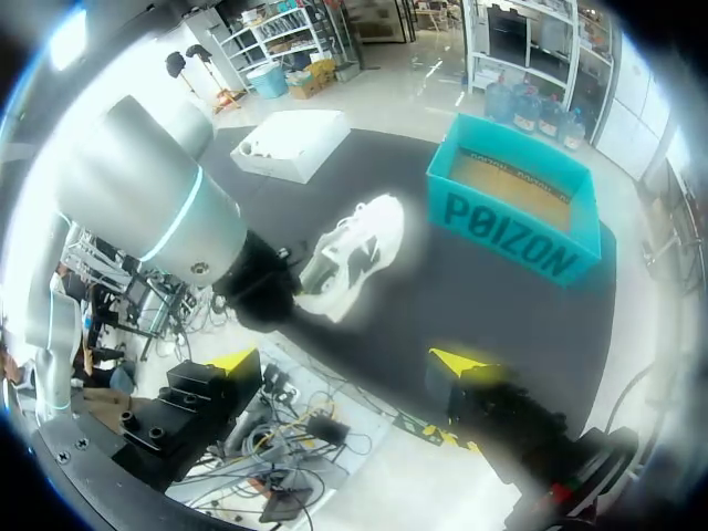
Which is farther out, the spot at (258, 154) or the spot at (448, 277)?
I'd go with the spot at (258, 154).
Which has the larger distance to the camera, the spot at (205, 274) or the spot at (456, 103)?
The spot at (456, 103) is more distant.
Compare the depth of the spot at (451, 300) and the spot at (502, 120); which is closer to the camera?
The nearer one is the spot at (451, 300).
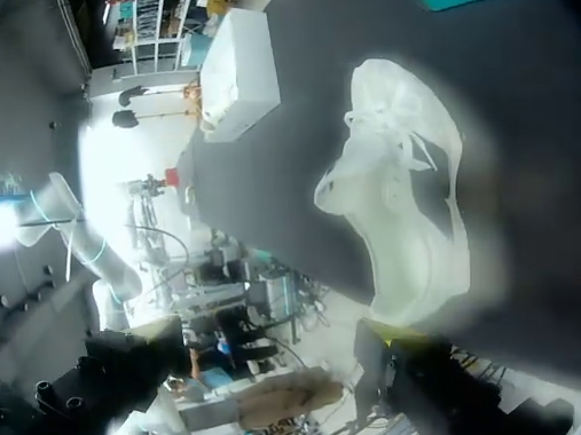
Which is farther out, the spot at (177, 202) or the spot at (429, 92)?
I'd go with the spot at (177, 202).
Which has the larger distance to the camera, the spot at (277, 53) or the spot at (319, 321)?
The spot at (319, 321) is more distant.
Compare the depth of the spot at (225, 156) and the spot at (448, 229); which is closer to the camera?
The nearer one is the spot at (448, 229).
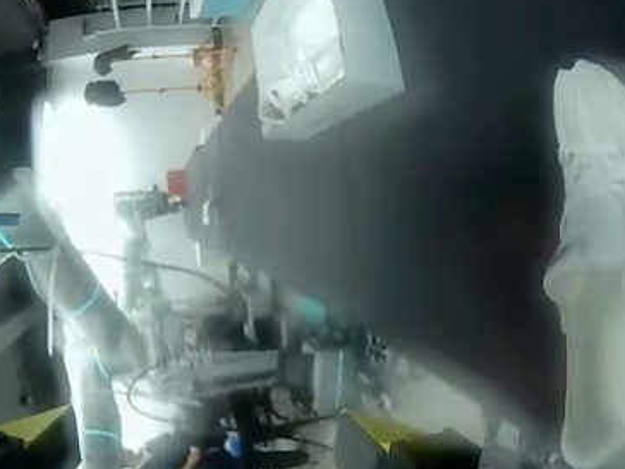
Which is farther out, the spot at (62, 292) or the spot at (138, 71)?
I'd go with the spot at (138, 71).
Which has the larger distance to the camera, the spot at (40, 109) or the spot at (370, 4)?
The spot at (40, 109) is more distant.
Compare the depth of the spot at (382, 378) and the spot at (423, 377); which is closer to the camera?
The nearer one is the spot at (423, 377).
